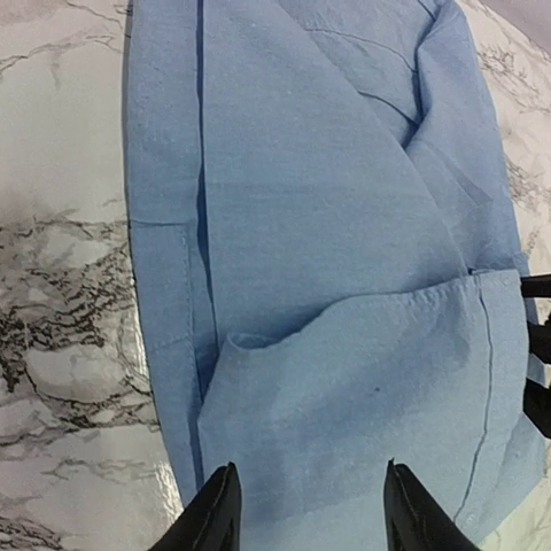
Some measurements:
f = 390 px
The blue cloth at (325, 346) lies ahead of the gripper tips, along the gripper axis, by seven centimetres.
